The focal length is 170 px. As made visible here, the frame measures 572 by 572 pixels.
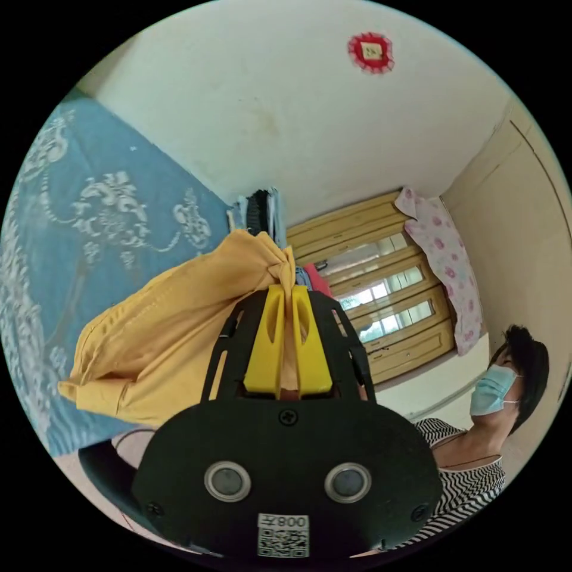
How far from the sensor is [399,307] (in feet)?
4.863

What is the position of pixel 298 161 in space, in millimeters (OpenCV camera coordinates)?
(61, -860, 929)

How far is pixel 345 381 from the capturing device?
6.2 cm

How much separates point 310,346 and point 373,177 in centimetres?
179.4

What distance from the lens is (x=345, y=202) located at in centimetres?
161.2

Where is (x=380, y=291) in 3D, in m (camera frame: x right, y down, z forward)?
(0.919, 0.009, 1.539)

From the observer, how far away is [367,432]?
40 millimetres

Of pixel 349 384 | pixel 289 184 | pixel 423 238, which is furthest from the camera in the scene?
pixel 423 238

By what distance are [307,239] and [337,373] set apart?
174.0 centimetres

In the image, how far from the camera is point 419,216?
1.373 metres

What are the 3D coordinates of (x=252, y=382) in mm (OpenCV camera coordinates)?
(-15, 38, 62)

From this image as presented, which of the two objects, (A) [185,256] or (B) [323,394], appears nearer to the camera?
(B) [323,394]

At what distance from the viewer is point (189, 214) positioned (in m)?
0.664

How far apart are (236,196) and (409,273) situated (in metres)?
1.756

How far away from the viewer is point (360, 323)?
5.170ft

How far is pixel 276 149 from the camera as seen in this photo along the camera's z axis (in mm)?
782

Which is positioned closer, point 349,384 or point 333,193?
point 349,384

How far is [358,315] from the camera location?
62.23 inches

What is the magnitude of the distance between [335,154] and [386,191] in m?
1.029

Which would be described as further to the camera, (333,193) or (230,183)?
(333,193)

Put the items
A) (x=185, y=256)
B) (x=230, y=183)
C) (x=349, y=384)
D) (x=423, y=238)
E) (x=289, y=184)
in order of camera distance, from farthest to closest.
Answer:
1. (x=423, y=238)
2. (x=289, y=184)
3. (x=230, y=183)
4. (x=185, y=256)
5. (x=349, y=384)

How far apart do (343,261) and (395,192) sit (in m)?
1.078

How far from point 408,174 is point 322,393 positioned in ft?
7.151
